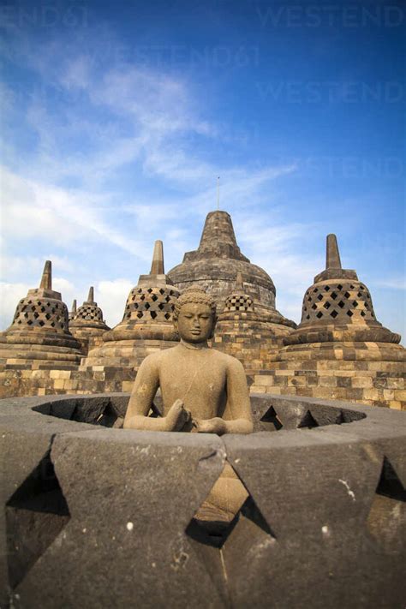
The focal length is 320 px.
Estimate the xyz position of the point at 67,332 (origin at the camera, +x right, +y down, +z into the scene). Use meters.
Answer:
(-4.44, 0.92, 10.58)

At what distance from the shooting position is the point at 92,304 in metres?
18.9

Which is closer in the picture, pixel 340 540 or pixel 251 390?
pixel 340 540

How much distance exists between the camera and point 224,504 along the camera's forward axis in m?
2.02

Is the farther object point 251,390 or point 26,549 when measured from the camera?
point 251,390

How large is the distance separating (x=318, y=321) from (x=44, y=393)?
21.3ft

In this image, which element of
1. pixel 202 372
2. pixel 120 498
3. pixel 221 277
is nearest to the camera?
pixel 120 498

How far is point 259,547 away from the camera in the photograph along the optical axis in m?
1.21

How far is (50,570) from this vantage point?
3.87ft

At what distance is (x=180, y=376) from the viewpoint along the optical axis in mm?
2270

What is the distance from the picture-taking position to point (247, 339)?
13789 millimetres

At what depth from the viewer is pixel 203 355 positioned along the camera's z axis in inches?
92.6

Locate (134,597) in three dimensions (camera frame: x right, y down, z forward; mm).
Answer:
(-234, 995, 1099)

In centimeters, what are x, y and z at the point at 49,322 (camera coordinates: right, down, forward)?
(-484, 57, 1020)

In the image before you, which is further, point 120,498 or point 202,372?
point 202,372

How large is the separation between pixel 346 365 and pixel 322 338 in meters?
1.03

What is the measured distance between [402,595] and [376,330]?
7159 millimetres

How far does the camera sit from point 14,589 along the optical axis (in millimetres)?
1208

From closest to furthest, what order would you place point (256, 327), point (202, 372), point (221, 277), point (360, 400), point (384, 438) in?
point (384, 438), point (202, 372), point (360, 400), point (256, 327), point (221, 277)

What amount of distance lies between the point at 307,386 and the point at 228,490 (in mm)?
4496

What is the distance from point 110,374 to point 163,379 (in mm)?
4288

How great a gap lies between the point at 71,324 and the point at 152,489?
17.8 metres

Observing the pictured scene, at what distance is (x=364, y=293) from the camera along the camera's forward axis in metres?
8.38
